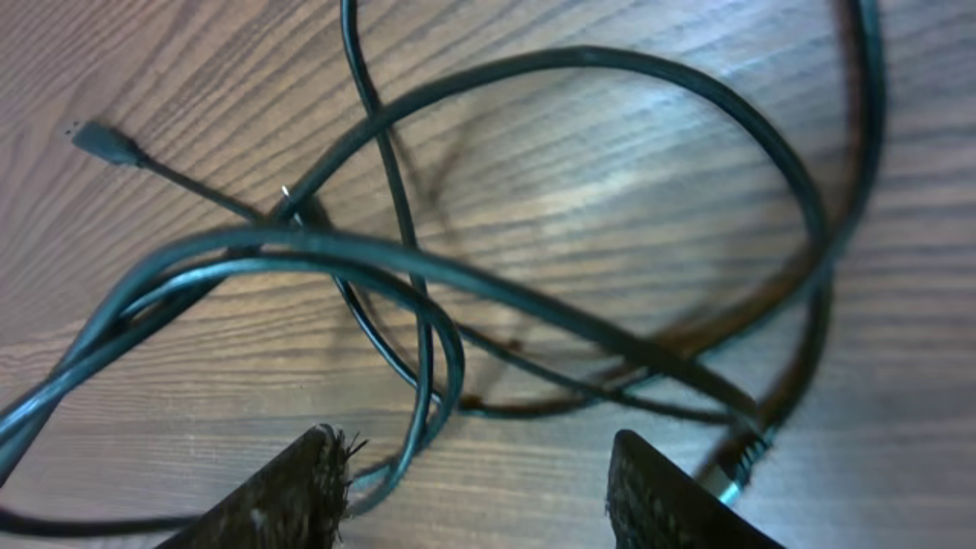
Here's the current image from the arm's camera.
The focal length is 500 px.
<question>Work out how the tool tip must move in its own frame to touch the small plug at x=99, y=139.</question>
<answer>Left by 0.201 m; up by 0.028 m; forward by 0.187 m.</answer>
